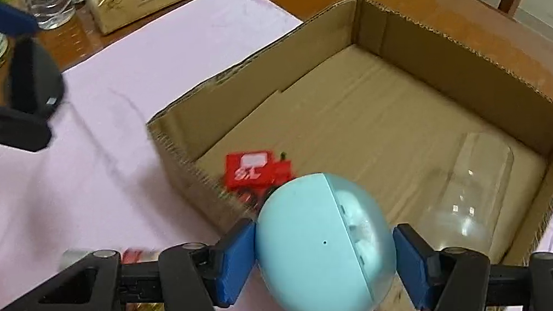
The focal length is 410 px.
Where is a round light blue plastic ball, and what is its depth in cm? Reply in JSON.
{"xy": [321, 251], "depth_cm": 11.8}
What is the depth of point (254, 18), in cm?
47.1
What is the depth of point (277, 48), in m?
0.336
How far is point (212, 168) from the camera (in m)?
0.322
